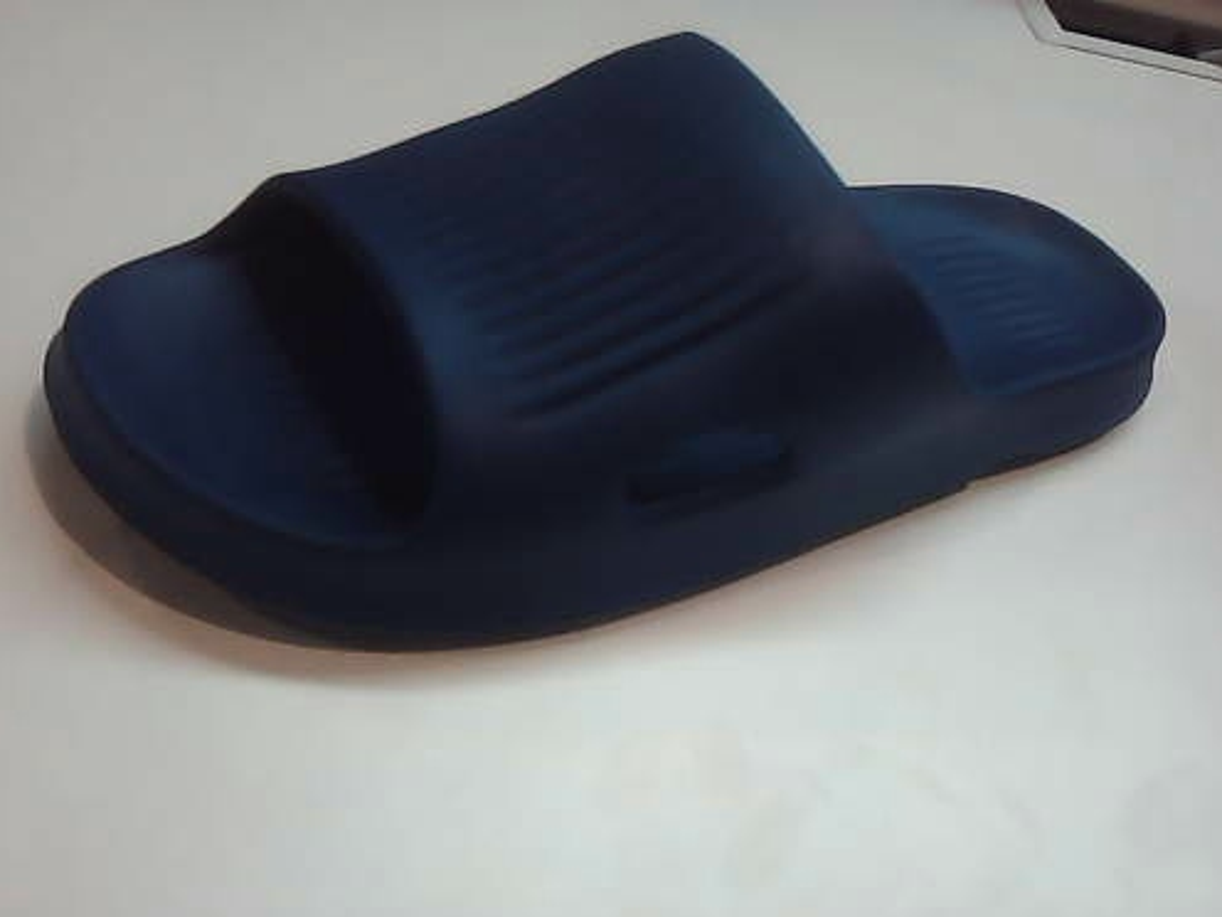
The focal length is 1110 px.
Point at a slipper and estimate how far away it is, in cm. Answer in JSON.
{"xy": [567, 358], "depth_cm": 20.0}
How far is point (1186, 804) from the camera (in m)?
0.229
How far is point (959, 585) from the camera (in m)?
0.258
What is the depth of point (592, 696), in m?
0.216
